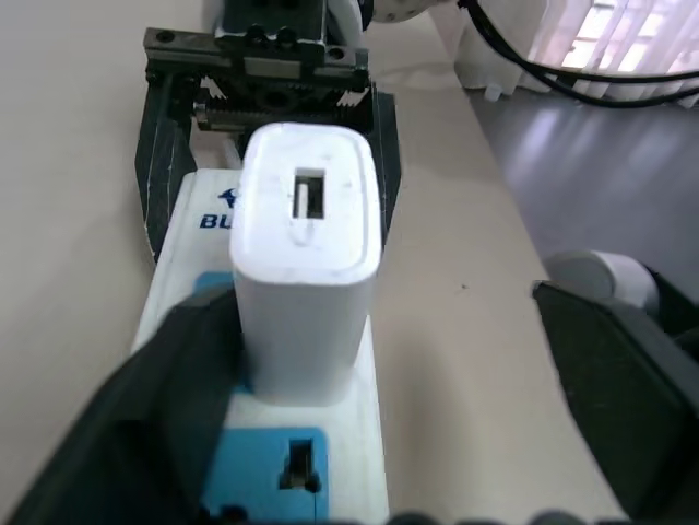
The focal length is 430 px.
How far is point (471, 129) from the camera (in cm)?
25.2
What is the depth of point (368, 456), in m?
0.094
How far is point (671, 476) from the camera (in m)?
0.061
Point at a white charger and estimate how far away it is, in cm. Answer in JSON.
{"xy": [307, 213], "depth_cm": 8.4}
